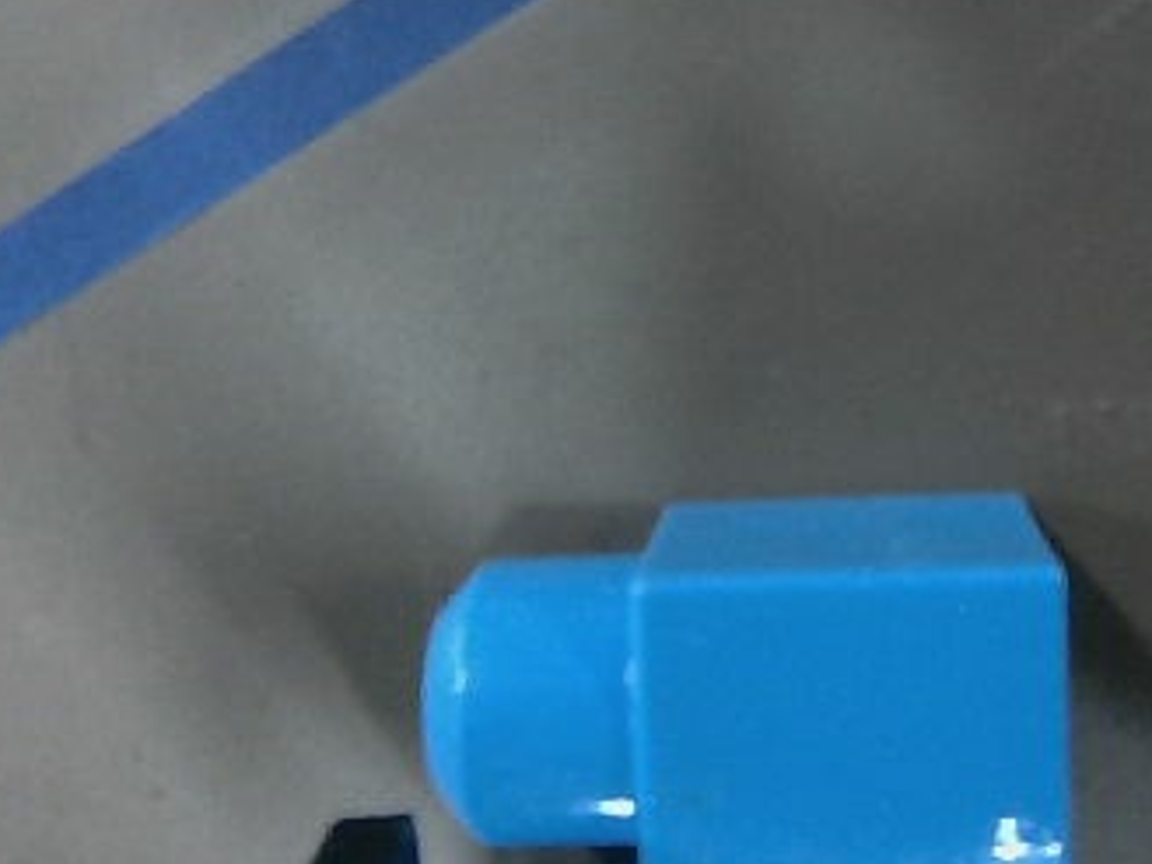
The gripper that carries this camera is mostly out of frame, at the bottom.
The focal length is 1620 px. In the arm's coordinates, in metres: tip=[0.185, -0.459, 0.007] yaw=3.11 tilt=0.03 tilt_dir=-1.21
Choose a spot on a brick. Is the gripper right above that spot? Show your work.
Brick: pixel (775, 823)
Where the gripper would land: (926, 845)
Offset right in the image ≈ -0.014 m
Offset up in the image ≈ 0.011 m
Image right, in the arm's axes = (cos(yaw), sin(yaw)) = (cos(3.11), sin(3.11)) = (-1.000, 0.032)
Image up, in the arm's axes = (-sin(yaw), cos(yaw)) = (-0.032, -1.000)
Move = offset right × image right + offset up × image up = -0.014 × (-1.000, 0.032) + 0.011 × (-0.032, -1.000) = (0.014, -0.011) m
Target = tip + move = (0.185, -0.459) + (0.014, -0.011) = (0.199, -0.470) m
Distance to move = √(0.014² + (-0.011)²) = 0.018 m
Lined up (within 0.02 m)? 0.018 < 0.02, so yes
